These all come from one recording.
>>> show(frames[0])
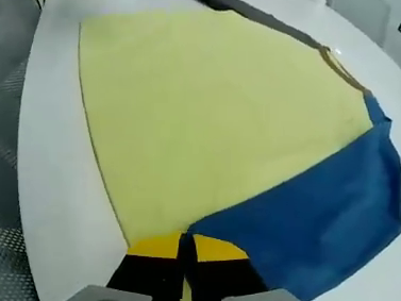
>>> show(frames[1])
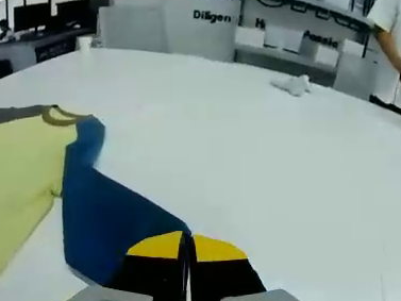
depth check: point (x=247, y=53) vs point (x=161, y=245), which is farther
Point (x=247, y=53).
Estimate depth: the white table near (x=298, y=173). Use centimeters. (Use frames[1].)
35.9 cm.
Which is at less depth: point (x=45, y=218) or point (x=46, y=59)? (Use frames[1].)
Point (x=45, y=218).
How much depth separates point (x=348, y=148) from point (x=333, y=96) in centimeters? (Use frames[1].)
32.8 cm.
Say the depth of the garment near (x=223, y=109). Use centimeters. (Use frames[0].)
20.5 cm.
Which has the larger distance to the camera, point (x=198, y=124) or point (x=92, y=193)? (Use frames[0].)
Point (x=198, y=124).
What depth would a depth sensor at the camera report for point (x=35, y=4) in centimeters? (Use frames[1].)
189.1 cm.
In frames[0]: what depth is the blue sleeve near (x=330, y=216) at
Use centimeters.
16.0 cm.
